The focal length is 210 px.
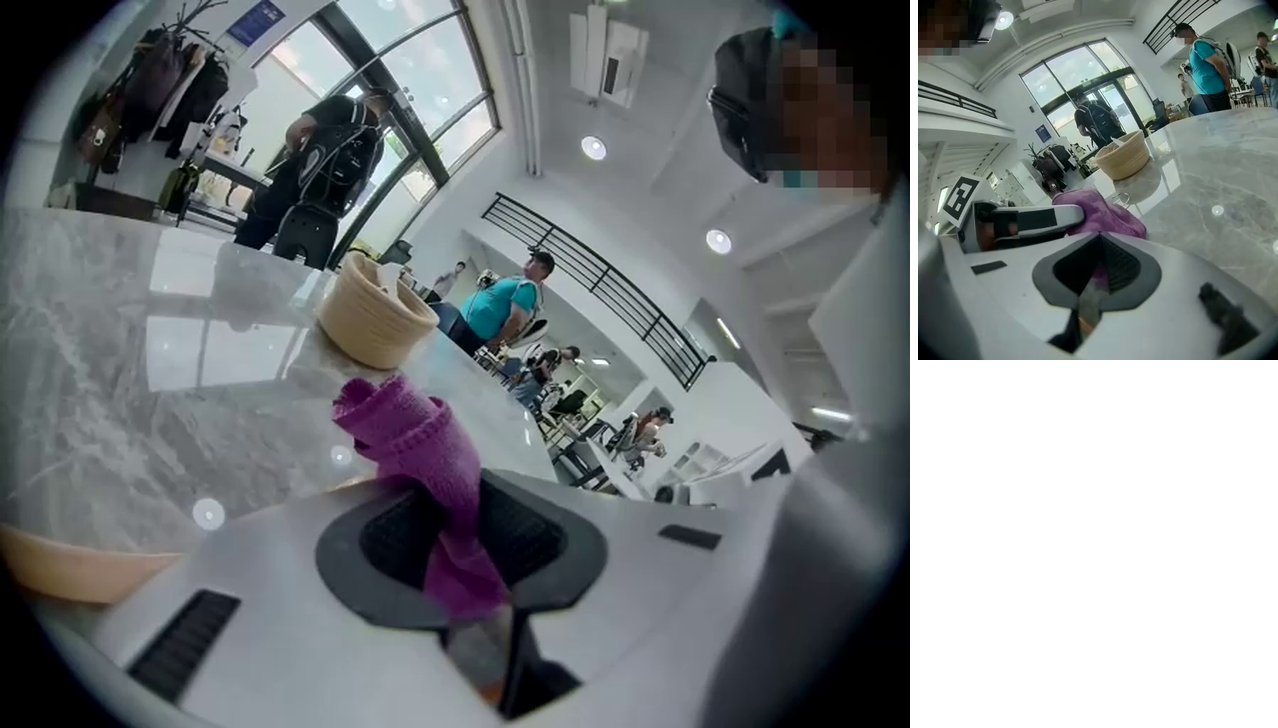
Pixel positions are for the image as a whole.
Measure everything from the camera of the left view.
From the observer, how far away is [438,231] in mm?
3922

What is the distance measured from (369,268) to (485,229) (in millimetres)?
4916

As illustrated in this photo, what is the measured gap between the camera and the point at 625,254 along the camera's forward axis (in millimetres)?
3468

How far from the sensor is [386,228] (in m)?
3.352

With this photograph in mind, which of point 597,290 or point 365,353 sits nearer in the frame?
point 365,353

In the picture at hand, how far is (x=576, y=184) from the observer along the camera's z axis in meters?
3.637

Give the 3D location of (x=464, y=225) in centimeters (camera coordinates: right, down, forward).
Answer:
(24.3, -302.5, 430.6)

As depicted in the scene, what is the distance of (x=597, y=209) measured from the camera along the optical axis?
356.9 centimetres

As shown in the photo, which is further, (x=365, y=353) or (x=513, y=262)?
(x=513, y=262)

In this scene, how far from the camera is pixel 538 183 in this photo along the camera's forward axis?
395.3 cm

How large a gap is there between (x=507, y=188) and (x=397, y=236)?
9.627 ft

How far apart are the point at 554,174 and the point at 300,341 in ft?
20.184

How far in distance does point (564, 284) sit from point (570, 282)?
133mm

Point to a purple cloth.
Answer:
[413, 441]

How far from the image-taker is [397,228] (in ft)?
11.611

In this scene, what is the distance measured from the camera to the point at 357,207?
2662mm

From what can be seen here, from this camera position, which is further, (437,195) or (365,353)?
(437,195)

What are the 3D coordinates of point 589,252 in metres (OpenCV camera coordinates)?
(2.768, -2.221, 3.673)

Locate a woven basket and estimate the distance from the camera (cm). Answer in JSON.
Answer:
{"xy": [374, 310], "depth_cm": 21.4}
